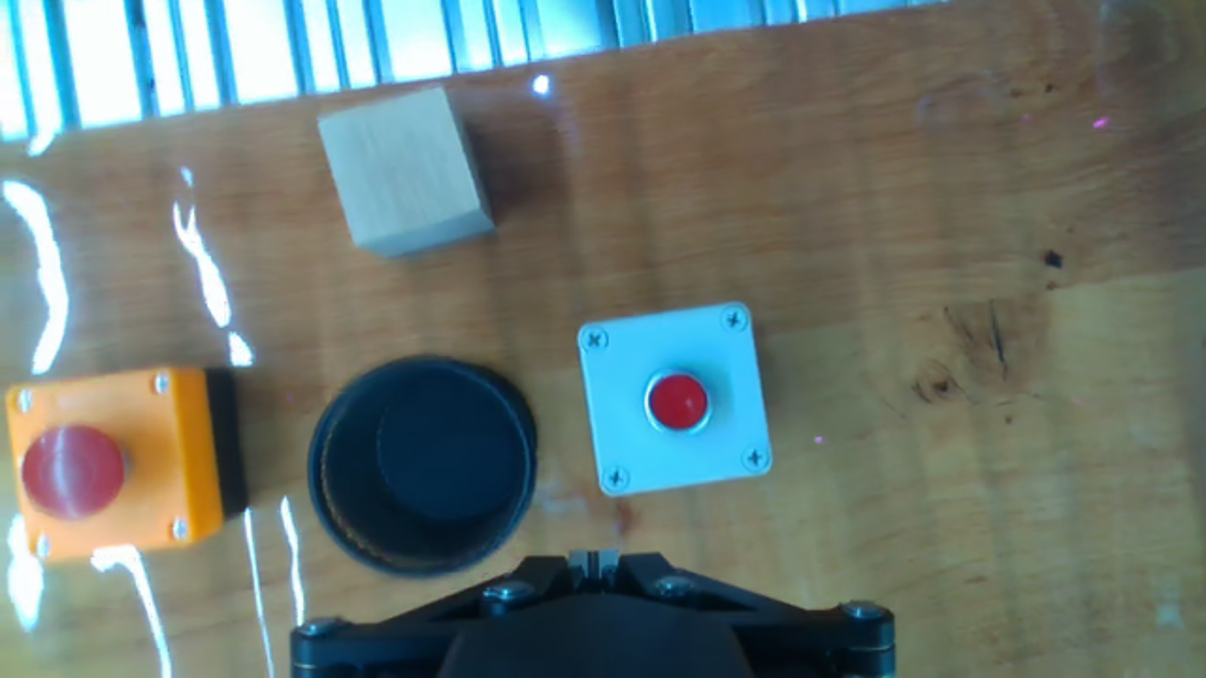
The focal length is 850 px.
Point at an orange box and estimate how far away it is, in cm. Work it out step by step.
Position in the image: (144, 405)
Edge pixels: (107, 376), (127, 542)
Size in pixels = √((127 - 107)² + (542 - 376)²) = 167 px
Real size ≈ 7.1 cm
Depth = focal length × real size / size in pixels = 850 × 7.1 / 167 = 36.1 cm
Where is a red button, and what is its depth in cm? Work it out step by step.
Position in the image: (72, 464)
Edge pixels: (28, 449), (115, 492)
Size in pixels = √((115 - 28)² + (492 - 449)²) = 97 px
Real size ≈ 3.8 cm
Depth = focal length × real size / size in pixels = 850 × 3.8 / 97 = 33.3 cm
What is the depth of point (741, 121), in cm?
44.5
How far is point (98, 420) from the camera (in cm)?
36.3
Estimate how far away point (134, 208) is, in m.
0.430
